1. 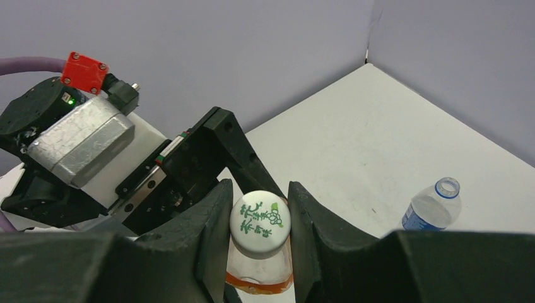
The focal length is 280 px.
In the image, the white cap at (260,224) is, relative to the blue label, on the left.
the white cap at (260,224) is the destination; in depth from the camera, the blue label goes closer
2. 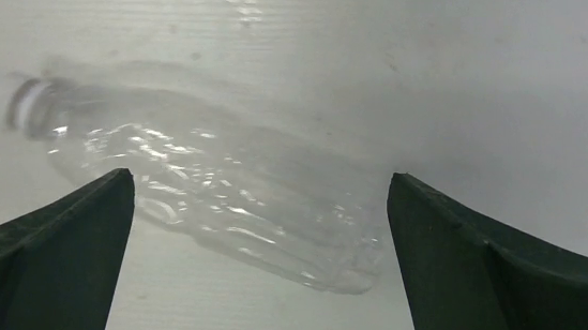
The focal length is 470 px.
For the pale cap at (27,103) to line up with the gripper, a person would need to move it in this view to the right.
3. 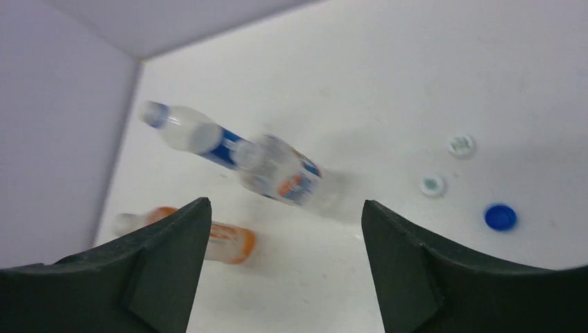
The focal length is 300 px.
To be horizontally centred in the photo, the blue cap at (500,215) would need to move left.
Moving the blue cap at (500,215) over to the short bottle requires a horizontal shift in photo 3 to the left.
